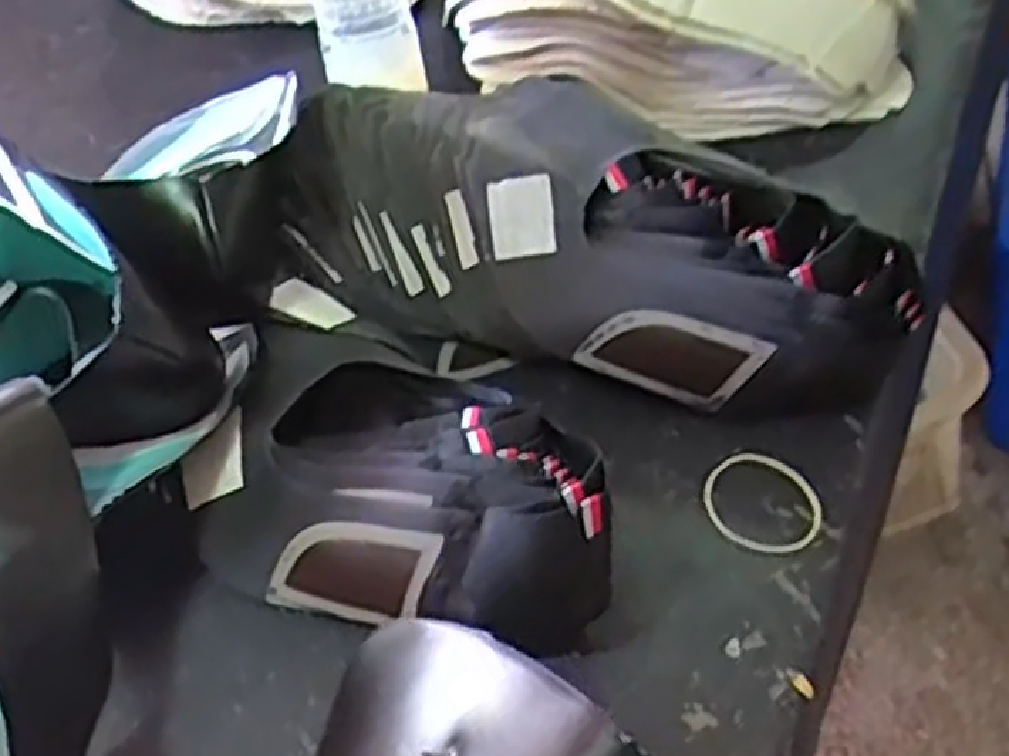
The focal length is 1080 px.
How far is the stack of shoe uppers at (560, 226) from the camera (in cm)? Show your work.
Opposite edges: (277, 150), (922, 319)
True span ≈ 33.9 cm
Span in pixels = sqrt((922 - 277)^2 + (319 - 150)^2) = 667 px
Depth = focal length * true span / span in pixels = 1080 * 33.9 / 667 = 54.9 cm
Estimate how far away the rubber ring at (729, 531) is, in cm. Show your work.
Opposite edges: (702, 503), (822, 503)
True span ≈ 5.2 cm
Span in pixels = 822 - 702 = 120 px
Depth = focal length * true span / span in pixels = 1080 * 5.2 / 120 = 46.8 cm
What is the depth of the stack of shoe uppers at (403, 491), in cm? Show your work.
Opposite edges: (239, 444), (611, 573)
True span ≈ 16.6 cm
Span in pixels = sqrt((611 - 239)^2 + (573 - 444)^2) = 394 px
Depth = focal length * true span / span in pixels = 1080 * 16.6 / 394 = 45.5 cm
